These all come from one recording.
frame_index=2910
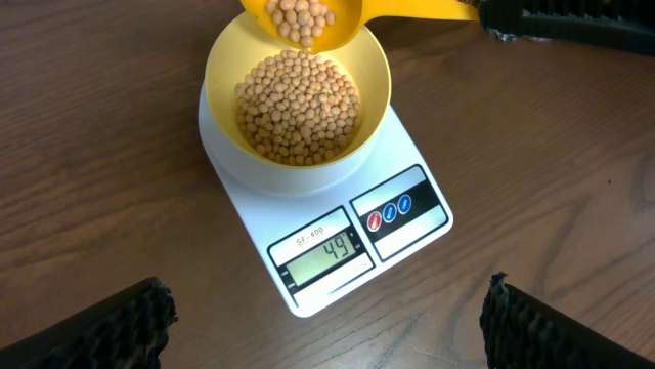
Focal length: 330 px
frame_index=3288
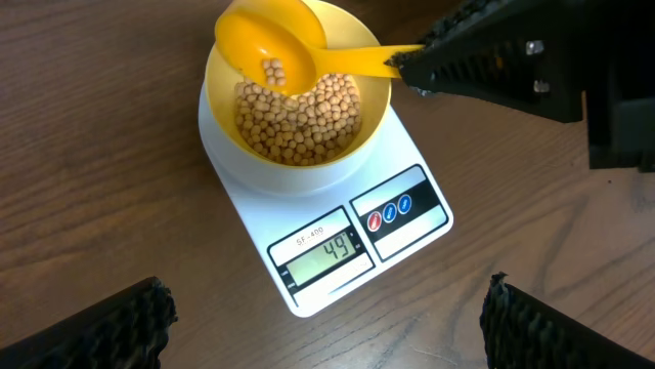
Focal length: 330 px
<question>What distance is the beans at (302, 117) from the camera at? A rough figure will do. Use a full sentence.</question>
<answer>Seen from the camera, the beans at (302, 117) lie at a depth of 237 millimeters.</answer>
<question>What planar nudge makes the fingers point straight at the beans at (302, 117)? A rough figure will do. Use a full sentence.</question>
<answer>In the wrist camera view, aligning the jaws with the beans at (302, 117) takes a move of 19 millimeters to the left and 11 millimeters up.</answer>
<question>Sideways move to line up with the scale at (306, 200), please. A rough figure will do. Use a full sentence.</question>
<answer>To be in line with the scale at (306, 200), the fingertips should slide 17 millimeters to the left.</answer>
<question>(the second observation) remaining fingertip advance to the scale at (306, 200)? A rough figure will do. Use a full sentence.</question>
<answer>The forward offset of the scale at (306, 200) from the gripper's fingertips along the gripper's pointing direction is 153 millimeters.</answer>
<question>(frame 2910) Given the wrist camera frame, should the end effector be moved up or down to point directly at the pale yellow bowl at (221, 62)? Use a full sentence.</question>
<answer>For the fingers to point right at the pale yellow bowl at (221, 62), the wrist-cam view says move up.</answer>
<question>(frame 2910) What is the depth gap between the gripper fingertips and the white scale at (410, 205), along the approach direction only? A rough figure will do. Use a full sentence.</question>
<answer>For the fingertips to be even with the white scale at (410, 205), the arm must advance 163 millimeters.</answer>
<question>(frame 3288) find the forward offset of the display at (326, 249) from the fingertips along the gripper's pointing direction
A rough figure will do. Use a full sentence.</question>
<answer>Along the gripper's pointing direction, the display at (326, 249) lies ahead of the fingertips by 136 millimeters.</answer>
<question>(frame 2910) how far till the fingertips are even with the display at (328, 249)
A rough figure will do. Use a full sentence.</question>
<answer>The approach depth from the fingertips to the display at (328, 249) is about 137 millimeters.</answer>
